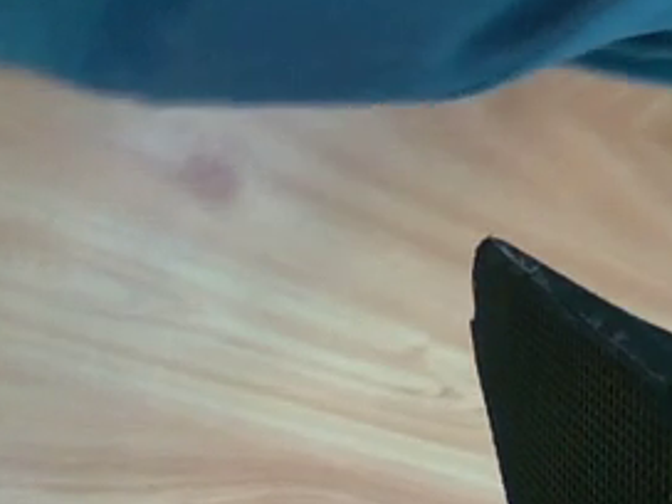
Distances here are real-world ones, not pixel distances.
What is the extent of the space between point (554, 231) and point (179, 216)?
0.104 m

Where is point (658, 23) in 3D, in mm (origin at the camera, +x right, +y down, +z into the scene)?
(52, -37, 161)

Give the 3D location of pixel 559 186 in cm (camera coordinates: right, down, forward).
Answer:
(5.8, -1.8, 26.3)

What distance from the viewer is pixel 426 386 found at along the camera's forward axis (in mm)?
282

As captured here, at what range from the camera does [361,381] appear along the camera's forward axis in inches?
10.76

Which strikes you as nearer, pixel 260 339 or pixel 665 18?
pixel 665 18

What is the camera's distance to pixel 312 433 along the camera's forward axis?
277 mm

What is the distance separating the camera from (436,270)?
26.3 cm

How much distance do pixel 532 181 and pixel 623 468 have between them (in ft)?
0.536

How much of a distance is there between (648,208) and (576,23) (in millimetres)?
135

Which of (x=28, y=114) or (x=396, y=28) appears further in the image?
(x=28, y=114)

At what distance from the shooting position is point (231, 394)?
0.261m

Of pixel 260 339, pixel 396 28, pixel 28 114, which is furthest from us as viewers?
pixel 260 339

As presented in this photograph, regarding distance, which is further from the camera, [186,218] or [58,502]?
[58,502]

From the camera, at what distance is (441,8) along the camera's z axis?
15.7 cm

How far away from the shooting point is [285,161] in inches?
9.12

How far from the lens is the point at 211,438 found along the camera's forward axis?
0.872 feet

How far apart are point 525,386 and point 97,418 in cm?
15.0

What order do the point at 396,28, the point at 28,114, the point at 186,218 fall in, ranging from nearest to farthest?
1. the point at 396,28
2. the point at 28,114
3. the point at 186,218

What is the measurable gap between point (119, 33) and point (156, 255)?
0.058 metres

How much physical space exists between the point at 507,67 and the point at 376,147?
0.281 feet

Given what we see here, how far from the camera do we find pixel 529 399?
12.8 centimetres

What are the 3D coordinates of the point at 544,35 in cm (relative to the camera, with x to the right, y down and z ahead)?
(3.3, -3.4, 15.4)
